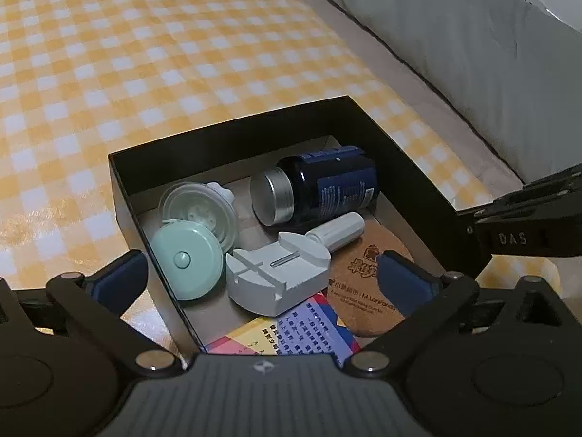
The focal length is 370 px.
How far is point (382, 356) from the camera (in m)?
0.061
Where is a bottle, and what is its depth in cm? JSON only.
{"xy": [310, 188], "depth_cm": 24.2}
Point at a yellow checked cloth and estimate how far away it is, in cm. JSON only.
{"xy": [10, 78], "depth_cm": 27.7}
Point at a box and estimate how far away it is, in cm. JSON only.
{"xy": [224, 153], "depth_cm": 25.4}
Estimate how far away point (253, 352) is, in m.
0.183
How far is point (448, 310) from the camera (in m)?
0.075
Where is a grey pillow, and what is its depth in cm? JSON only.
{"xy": [532, 85], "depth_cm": 42.3}
